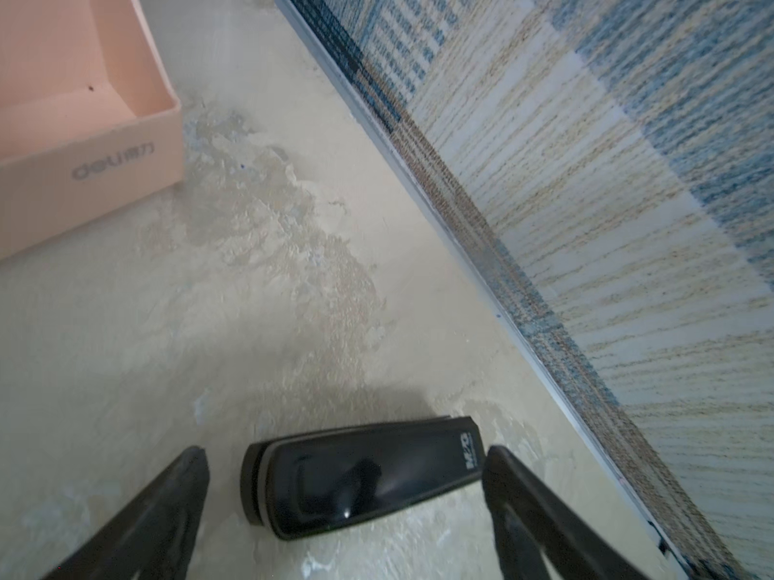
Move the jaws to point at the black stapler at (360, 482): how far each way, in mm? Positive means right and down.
+5, +24
